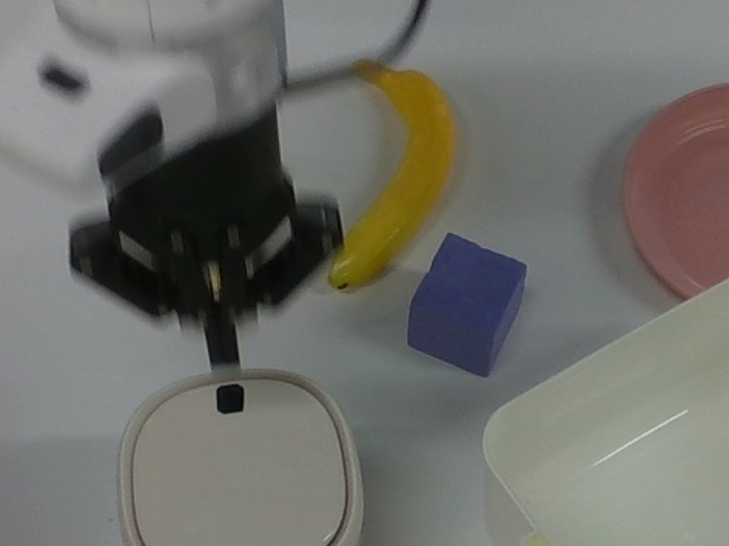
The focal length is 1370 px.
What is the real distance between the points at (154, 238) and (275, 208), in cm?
5.6
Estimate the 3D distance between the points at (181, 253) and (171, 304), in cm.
4.8
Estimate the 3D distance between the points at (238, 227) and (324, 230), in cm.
4.2
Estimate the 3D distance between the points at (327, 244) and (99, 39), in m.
0.163
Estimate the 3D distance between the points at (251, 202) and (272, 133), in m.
0.031
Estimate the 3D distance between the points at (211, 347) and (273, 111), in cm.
15.0
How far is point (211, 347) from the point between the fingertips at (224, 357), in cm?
2.5
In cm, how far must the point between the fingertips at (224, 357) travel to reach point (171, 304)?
5.6
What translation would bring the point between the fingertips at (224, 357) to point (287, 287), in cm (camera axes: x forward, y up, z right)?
-5.3, 3.1, 3.7
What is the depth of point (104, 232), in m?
0.624
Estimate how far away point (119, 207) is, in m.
0.607
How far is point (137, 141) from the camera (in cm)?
51.2
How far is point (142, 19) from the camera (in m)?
0.494
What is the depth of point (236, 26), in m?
0.508
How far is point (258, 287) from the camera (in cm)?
66.6
